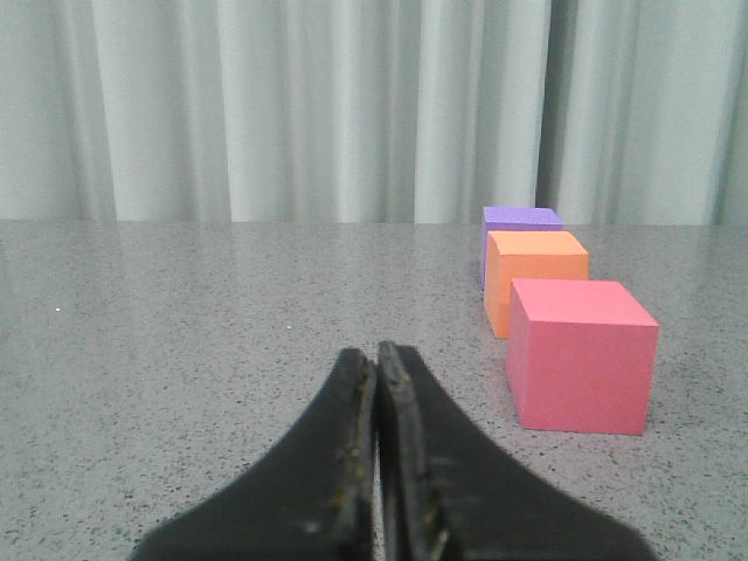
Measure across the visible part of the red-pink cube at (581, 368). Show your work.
Actual size ≈ 8.2 cm
Endpoints: (579, 432), (585, 281)
Apparent size = √((585 - 579)² + (432 - 281)²) = 151 px
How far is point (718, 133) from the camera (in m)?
0.662
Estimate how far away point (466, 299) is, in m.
0.465
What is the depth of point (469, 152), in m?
0.709
